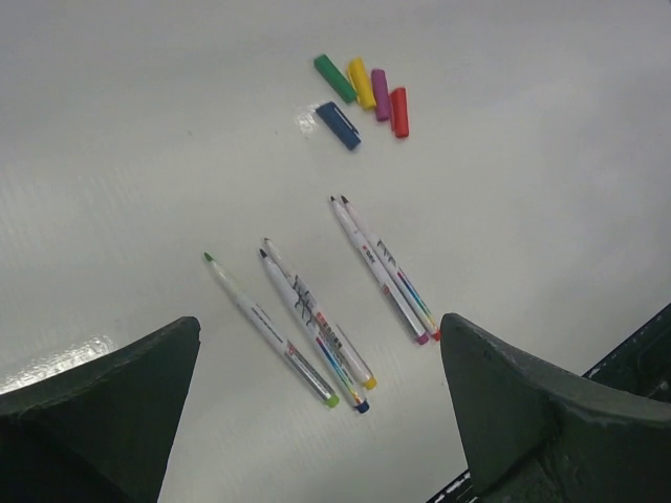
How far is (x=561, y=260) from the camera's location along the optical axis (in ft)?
1.27

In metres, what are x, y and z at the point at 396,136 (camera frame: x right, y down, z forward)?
(0.046, -0.098, 0.337)

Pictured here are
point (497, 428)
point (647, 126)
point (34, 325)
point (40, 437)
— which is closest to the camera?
point (40, 437)

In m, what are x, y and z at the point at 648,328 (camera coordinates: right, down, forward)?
(0.320, 0.076, 0.419)

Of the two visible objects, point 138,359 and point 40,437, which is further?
point 138,359

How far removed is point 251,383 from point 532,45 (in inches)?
16.71

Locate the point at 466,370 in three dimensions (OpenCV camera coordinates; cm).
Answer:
(3.7, 3.4, 12.0)

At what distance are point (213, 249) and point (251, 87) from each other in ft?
0.41

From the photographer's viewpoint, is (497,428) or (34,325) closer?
(497,428)

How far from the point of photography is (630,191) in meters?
0.44

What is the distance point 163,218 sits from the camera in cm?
26.3

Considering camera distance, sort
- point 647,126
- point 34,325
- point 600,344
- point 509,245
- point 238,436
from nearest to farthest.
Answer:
point 34,325 < point 238,436 < point 509,245 < point 600,344 < point 647,126

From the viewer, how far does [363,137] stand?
0.33m

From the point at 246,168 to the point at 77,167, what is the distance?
10.4 cm

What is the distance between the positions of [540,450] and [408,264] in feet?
0.81

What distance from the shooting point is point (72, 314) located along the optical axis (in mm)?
236

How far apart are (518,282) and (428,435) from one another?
0.16m

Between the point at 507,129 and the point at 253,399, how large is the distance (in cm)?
32.9

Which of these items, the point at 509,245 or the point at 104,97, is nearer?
the point at 104,97

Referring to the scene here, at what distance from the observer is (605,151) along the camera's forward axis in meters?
0.44

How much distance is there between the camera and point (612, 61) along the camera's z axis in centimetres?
46.5

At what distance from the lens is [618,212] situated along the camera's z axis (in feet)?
1.41

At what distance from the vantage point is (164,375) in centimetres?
11.4
